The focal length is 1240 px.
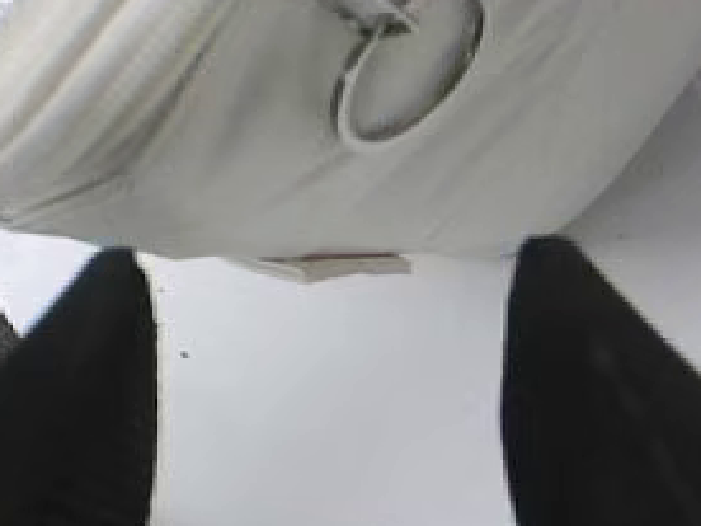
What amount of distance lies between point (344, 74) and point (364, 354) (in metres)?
0.127

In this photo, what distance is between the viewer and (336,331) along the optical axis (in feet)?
1.002

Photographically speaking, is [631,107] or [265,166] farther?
[631,107]

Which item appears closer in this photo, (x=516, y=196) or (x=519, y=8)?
(x=519, y=8)

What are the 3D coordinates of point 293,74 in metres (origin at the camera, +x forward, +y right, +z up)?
(0.178, -0.008, 0.027)

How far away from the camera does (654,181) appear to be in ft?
0.884

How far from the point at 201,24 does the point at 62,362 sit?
7.4 centimetres

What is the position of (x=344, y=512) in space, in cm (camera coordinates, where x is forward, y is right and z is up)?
(30.0, -0.1, -5.7)

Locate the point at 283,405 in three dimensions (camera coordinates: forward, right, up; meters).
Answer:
(0.311, -0.016, -0.034)

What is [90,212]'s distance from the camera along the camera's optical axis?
0.181 m

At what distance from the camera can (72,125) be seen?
0.162 metres

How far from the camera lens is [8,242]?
362 millimetres

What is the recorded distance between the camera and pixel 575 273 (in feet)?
0.363

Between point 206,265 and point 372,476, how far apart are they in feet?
0.231

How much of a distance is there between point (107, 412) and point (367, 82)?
0.097 metres

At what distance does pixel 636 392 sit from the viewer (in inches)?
3.62

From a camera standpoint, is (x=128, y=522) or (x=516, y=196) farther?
(x=516, y=196)

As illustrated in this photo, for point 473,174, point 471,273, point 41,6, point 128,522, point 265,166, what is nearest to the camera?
point 128,522

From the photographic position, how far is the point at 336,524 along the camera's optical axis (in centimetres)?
30.0

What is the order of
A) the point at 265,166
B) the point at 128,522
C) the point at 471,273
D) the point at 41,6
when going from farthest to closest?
the point at 471,273 > the point at 265,166 > the point at 41,6 > the point at 128,522

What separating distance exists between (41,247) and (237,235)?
16.8cm

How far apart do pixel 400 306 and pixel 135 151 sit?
5.34 inches

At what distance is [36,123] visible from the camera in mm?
162
